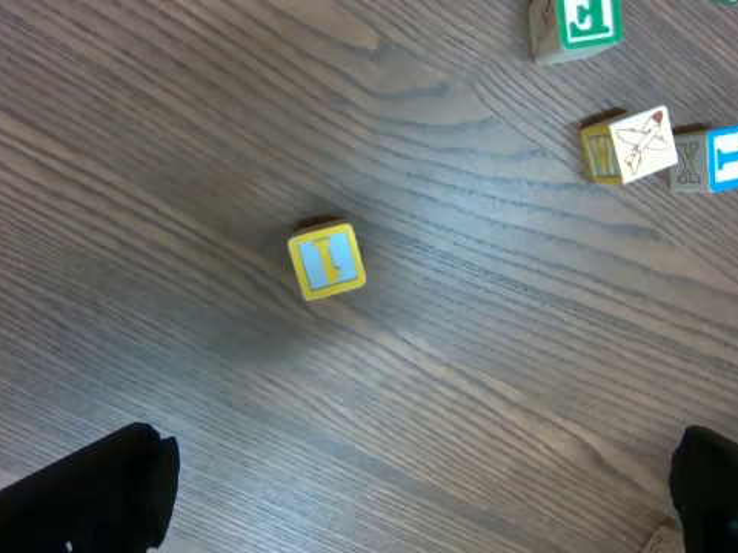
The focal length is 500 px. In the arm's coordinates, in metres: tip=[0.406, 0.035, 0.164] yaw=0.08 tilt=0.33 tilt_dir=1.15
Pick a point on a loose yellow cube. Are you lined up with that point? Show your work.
Loose yellow cube: pixel (326, 260)
Going straight down, the gripper lands at: (352, 288)
Gap right in the picture: about -0.013 m
Gap up in the picture: about 0.019 m
Picture right, in the arm's axes = (cos(yaw), sin(yaw)) = (cos(0.08), sin(0.08)) = (0.997, 0.080)
Picture up, in the arm's axes = (-sin(yaw), cos(yaw)) = (-0.080, 0.997)
Move = gap right * picture right + gap up * picture up = -0.013 * (0.997, 0.080) + 0.019 * (-0.080, 0.997) = (-0.014, 0.018) m
Target = tip + move = (0.406, 0.035) + (-0.014, 0.018) = (0.392, 0.053) m
Distance to move = sqrt((-0.014)^2 + 0.018^2) = 0.023 m
Lined up (within 0.02 m)? 0.023 >= 0.02, so no
